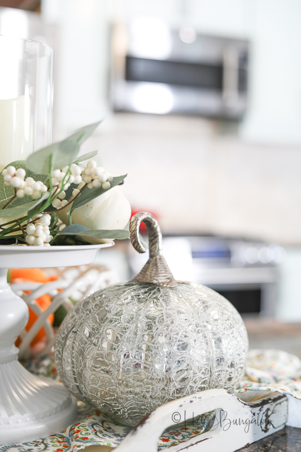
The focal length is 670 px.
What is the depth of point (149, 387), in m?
0.972
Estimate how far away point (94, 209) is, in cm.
102.0
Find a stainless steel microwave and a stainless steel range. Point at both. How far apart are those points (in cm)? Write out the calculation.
Stainless steel microwave: pixel (177, 70), depth ≈ 354.2 cm
Stainless steel range: pixel (225, 268), depth ≈ 346.1 cm
Difference in the image plane ≈ 107.3 cm
Depth difference = 354.2 - 346.1 = 8.1 cm
Straight-line distance = sqrt(difference in the image plane^2 + depth difference^2) = sqrt(107.3^2 + 8.1^2) = 107.6 cm
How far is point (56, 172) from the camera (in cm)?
93.3
